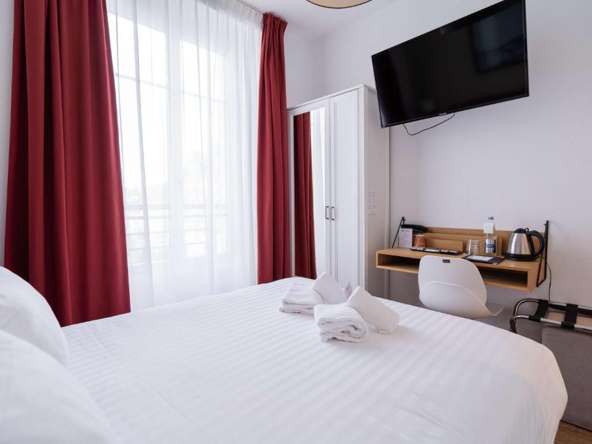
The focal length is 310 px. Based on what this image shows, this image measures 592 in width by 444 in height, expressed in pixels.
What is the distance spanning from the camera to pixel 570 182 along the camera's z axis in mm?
2095

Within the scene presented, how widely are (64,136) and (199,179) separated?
97cm

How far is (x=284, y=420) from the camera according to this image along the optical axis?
31.0 inches

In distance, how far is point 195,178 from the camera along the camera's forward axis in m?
2.68

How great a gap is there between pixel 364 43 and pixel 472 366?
124 inches

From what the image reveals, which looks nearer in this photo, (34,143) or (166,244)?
(34,143)

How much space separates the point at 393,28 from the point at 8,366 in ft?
11.5

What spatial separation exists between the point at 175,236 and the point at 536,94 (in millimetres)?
2884

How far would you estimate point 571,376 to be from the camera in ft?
5.50

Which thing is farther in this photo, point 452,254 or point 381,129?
point 381,129

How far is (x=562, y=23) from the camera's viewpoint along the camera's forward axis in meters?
2.11

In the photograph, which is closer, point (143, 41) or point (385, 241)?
point (143, 41)

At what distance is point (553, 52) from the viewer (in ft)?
7.04

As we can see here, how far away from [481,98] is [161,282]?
2.75 metres

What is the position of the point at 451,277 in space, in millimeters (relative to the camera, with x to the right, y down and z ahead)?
(960, 343, 1926)

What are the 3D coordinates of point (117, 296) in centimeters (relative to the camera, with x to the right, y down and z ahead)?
(-125, 52, 219)

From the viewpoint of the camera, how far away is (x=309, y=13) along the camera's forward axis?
3.11 meters

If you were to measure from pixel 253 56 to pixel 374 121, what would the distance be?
136 centimetres

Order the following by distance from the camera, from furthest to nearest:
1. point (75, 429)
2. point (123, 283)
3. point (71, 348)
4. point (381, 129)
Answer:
1. point (381, 129)
2. point (123, 283)
3. point (71, 348)
4. point (75, 429)

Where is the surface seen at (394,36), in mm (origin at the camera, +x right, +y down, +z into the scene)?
(933, -1750, 2955)

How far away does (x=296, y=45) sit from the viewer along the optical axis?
3.54 m

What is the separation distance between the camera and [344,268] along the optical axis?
2922 mm

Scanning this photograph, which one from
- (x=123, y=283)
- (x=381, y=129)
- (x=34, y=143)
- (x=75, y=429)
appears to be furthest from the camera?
(x=381, y=129)
